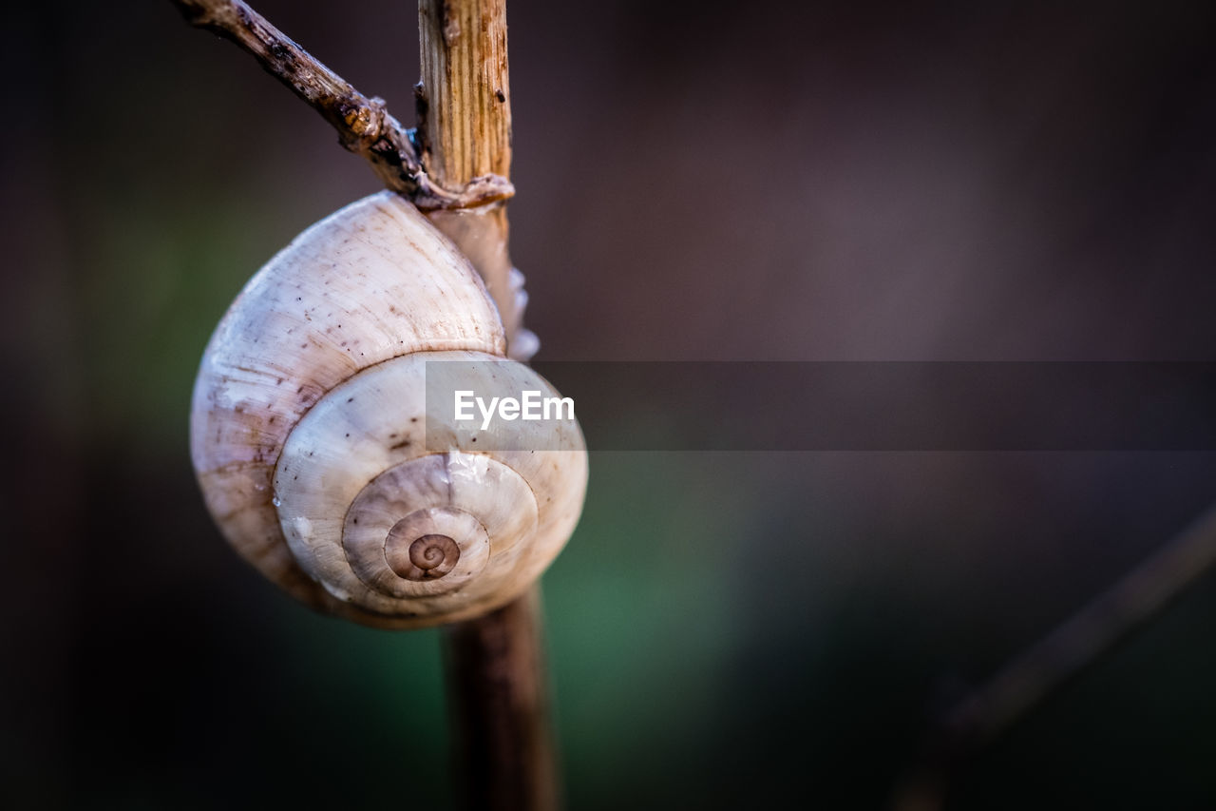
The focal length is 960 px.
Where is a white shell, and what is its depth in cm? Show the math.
Location: (366, 426)
Edges: (286, 247), (465, 616)
Apparent span = √((465 − 286)² + (616 − 247)²) = 410 px
Real span ≈ 1.5 cm
Distance from the camera = focal length × real span / apparent span = 960 × 1.5 / 410 = 3.5 cm
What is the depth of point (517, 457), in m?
0.034
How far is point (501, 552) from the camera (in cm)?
3.5
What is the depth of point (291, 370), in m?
0.034
